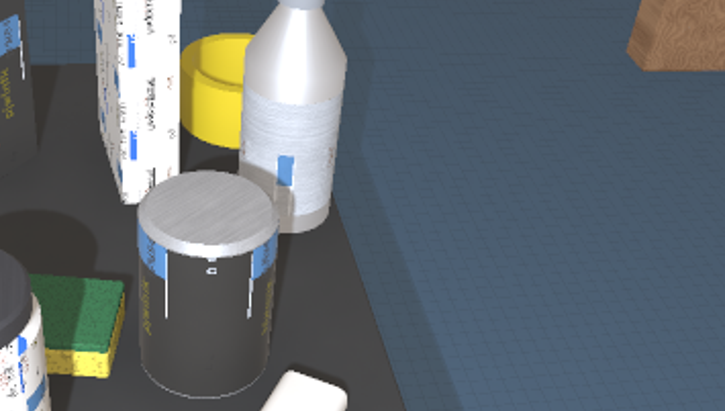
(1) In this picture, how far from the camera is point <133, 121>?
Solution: Approx. 0.687 meters.
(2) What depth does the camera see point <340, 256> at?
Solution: Approx. 0.704 meters.
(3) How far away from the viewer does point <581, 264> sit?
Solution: Approx. 2.196 meters.
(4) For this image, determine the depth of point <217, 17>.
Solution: Approx. 2.925 meters.
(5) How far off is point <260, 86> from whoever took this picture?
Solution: Approx. 0.660 meters.
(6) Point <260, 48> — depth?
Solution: Approx. 0.657 meters.
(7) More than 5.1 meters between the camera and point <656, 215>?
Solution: Nope.
